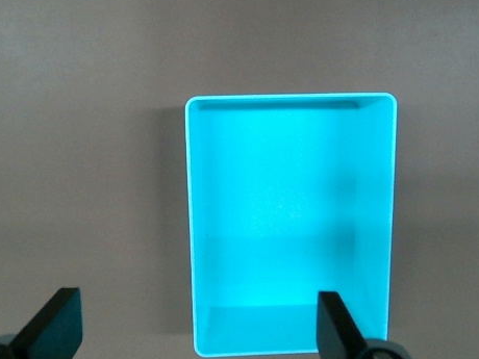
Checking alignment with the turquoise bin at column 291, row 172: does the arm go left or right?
right
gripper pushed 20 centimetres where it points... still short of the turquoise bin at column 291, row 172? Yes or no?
Yes
